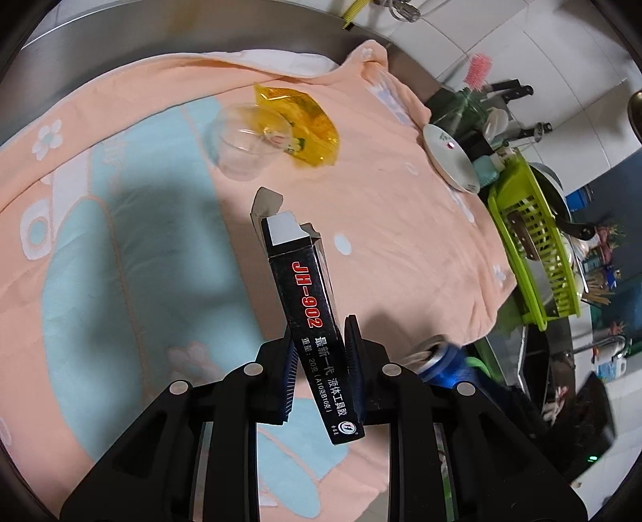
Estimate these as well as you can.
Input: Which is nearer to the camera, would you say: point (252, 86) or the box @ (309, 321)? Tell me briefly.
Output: The box @ (309, 321).
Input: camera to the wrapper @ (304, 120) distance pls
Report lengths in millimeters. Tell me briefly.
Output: That's 192 mm.
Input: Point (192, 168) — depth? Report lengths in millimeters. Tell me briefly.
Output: Its depth is about 181 mm.
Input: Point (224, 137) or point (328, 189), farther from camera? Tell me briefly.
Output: Point (328, 189) sits farther back.
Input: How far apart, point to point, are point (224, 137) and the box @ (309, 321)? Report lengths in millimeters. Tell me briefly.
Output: 206 mm
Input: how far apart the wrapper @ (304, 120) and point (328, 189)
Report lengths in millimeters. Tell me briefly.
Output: Approximately 80 mm.
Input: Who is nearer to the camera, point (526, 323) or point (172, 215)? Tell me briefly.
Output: That's point (172, 215).
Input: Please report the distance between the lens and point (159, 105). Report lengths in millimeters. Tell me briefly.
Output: Depth: 172 mm.
